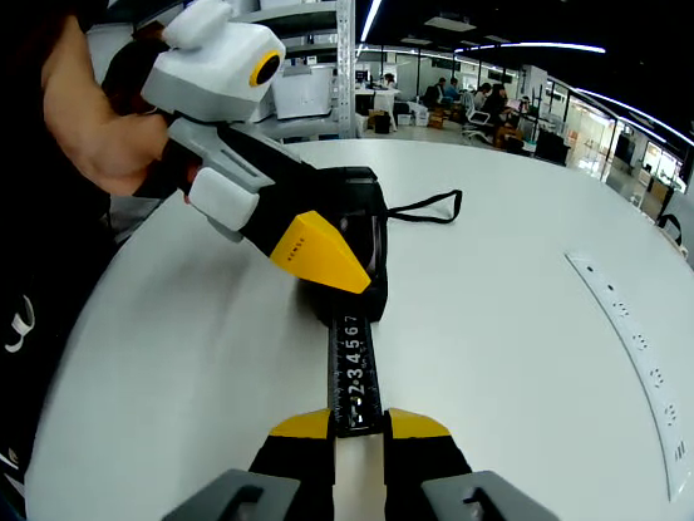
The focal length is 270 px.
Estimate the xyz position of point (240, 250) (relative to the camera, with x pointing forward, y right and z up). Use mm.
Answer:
(243, -103, 11)

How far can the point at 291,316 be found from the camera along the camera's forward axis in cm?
17.6

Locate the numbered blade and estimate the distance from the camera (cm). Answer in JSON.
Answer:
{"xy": [354, 358], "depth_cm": 13.1}

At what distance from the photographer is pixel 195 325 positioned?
0.563 ft

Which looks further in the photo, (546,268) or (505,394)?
(546,268)

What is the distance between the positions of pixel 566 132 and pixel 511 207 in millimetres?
5666

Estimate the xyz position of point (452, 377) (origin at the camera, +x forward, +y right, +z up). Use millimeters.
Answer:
(135, 61, -67)

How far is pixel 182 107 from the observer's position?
102 millimetres

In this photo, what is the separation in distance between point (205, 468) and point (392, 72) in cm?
634.2

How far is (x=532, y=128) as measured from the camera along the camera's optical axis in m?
3.437

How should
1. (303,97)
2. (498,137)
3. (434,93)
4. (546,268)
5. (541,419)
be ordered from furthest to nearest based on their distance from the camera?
(434,93), (498,137), (303,97), (546,268), (541,419)

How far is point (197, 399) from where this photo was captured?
12.6 cm

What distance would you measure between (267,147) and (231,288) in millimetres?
113

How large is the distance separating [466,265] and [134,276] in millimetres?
336

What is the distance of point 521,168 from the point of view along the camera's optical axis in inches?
18.17

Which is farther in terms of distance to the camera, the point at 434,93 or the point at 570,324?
the point at 434,93

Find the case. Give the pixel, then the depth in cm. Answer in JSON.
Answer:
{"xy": [355, 244], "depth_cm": 14.2}

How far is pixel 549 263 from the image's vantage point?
0.213 meters

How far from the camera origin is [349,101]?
2.997 feet
